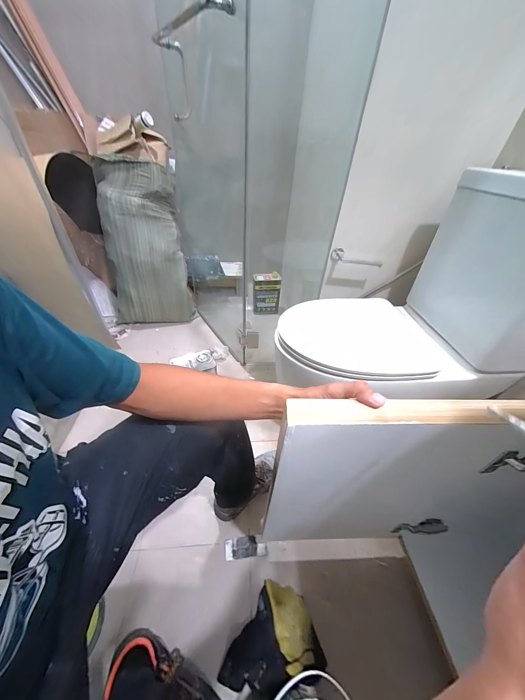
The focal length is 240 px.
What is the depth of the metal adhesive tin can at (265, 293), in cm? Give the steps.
Edge pixels: (267, 273), (267, 314)
Actual span ≈ 27.5 cm
Span in the image = 314 - 273 = 41 px
Distance = focal length · actual span / span in the image = 240 · 27.5 / 41 = 161.0 cm
